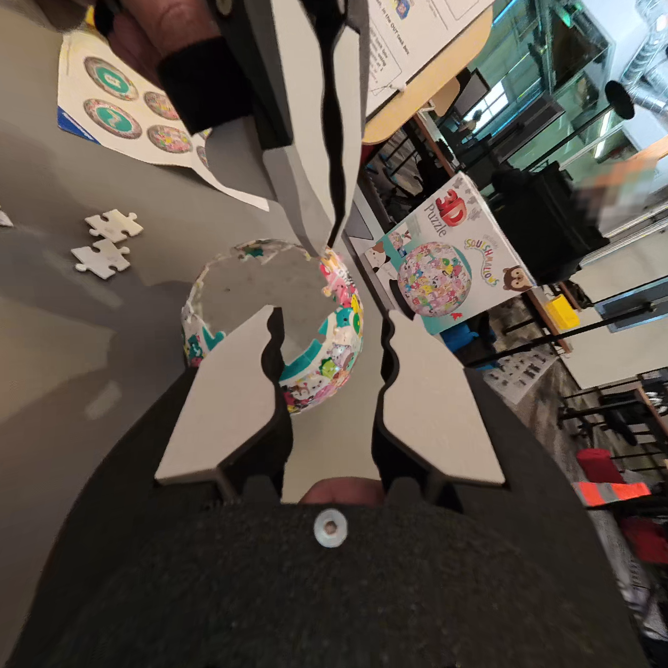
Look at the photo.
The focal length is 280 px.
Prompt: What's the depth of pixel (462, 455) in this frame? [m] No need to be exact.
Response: 0.07 m

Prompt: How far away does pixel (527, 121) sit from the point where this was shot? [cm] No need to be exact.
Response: 146 cm

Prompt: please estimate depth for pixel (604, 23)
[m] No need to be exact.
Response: 3.38 m

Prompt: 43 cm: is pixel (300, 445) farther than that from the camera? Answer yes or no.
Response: no

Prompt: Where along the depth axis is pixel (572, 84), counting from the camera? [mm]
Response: 4225 mm

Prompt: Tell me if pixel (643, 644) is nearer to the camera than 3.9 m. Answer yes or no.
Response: yes

